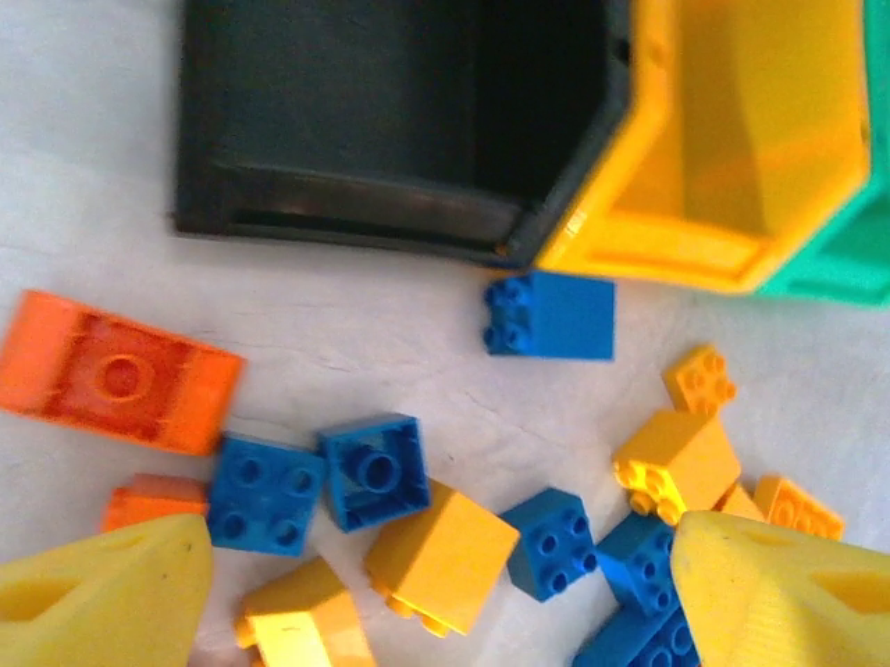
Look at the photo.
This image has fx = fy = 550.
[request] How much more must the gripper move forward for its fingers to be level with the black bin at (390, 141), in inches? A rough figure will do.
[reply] 6 inches
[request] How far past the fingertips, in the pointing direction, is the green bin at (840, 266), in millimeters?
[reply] 180 millimeters
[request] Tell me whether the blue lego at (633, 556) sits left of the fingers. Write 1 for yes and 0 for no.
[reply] 0
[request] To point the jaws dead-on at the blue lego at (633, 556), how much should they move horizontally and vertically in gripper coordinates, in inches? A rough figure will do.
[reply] right by 3 inches; down by 4 inches
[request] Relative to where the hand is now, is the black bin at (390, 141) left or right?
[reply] left
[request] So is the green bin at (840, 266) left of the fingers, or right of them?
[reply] right
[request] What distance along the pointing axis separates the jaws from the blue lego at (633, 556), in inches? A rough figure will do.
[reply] 4 inches
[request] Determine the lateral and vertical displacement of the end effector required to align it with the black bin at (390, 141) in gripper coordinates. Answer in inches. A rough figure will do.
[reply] left by 1 inch; up by 2 inches
